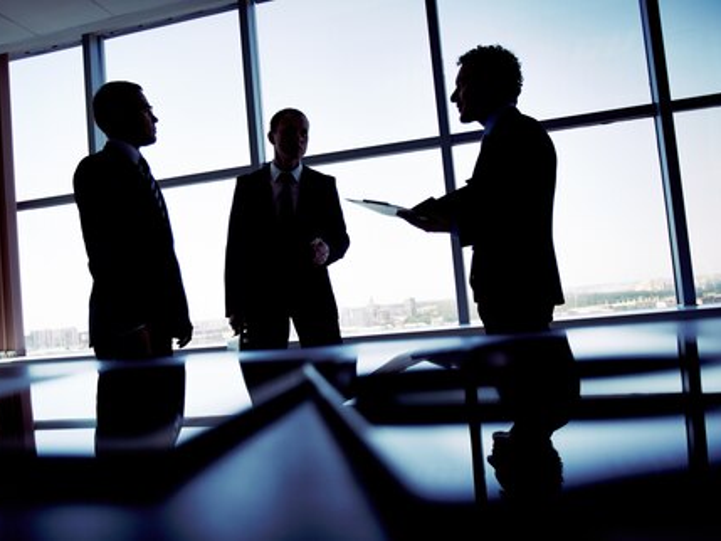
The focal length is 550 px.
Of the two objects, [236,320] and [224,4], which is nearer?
[236,320]

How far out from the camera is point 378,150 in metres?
4.38

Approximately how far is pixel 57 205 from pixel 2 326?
125cm

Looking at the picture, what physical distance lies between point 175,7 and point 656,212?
4197 millimetres

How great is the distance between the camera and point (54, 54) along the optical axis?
5.07 meters

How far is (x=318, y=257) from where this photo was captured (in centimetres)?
203

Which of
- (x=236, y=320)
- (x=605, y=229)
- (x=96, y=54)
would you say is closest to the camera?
(x=236, y=320)

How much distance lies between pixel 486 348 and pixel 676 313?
377cm

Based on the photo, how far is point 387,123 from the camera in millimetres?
4401

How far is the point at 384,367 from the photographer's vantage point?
0.54 meters

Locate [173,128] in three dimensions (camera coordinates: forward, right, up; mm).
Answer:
(4762, -1660, 1260)

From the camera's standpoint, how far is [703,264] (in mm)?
4174

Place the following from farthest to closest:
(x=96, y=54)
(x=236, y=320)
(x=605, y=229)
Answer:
(x=96, y=54), (x=605, y=229), (x=236, y=320)

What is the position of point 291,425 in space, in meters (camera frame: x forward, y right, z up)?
(0.25, -0.03, -0.07)

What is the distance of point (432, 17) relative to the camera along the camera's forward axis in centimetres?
442

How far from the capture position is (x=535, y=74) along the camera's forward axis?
14.1 ft

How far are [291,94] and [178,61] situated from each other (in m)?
1.16

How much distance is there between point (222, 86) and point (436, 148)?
1920 millimetres

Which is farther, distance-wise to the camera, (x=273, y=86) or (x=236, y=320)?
(x=273, y=86)

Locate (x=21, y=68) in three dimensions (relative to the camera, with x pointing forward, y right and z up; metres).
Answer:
(5.11, -3.31, 1.98)

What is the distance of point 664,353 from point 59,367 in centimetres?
87

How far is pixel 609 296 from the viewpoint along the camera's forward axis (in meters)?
4.22
